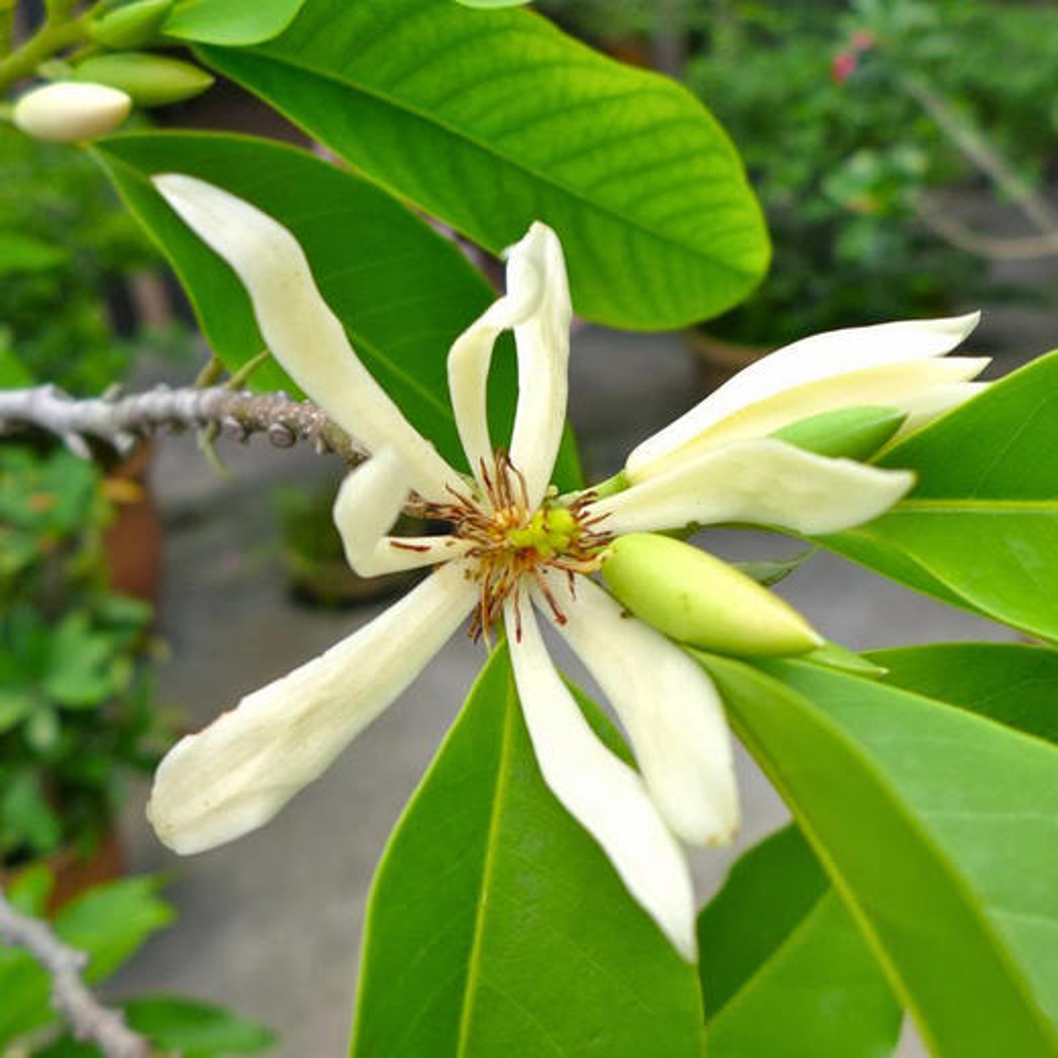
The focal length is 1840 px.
Would the green flower bud at (702, 599) make it through a 20 millimeters-wide passage?
A: Yes
B: No
-> A: Yes
How far does the green flower bud at (702, 599) extend at its longest?
A: 109 millimeters
B: 25 millimeters
C: 226 millimeters
D: 53 millimeters
-> B: 25 millimeters
real length of the white petal at (601, 788)?
A: 45 millimeters
B: 73 millimeters
-> A: 45 millimeters
Of the two, the white petal at (601, 788) and the large green leaf at (344, 259), which one is farther back?
A: the white petal
B: the large green leaf
-> B: the large green leaf
